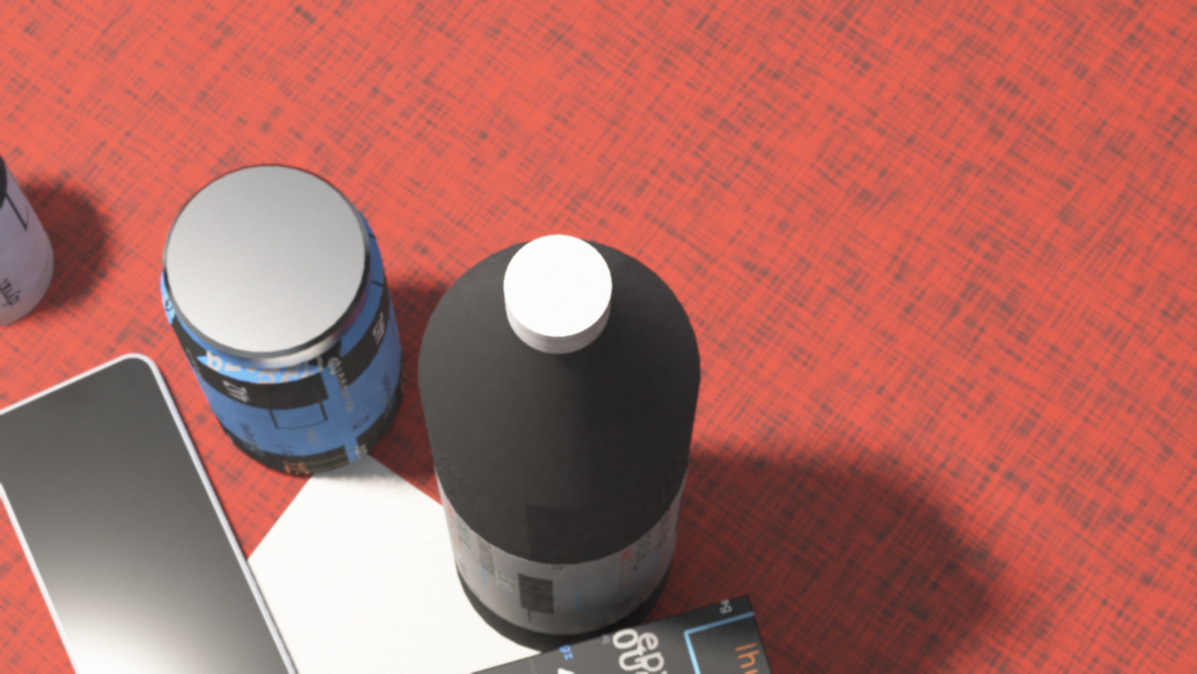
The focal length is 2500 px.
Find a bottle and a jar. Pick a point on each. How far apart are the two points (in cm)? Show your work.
Bottle: pixel (560, 435), depth ≈ 74.0 cm
Jar: pixel (285, 316), depth ≈ 86.9 cm
Offset in the image plane ≈ 10.4 cm
Depth offset = 86.9 − 74.0 = 12.9 cm
Straight-line distance = √(offset in the image plane² + depth offset²) = √(10.4² + 12.9²) = 16.6 cm
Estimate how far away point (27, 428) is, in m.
1.001
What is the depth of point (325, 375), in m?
0.892
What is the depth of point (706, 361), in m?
1.022
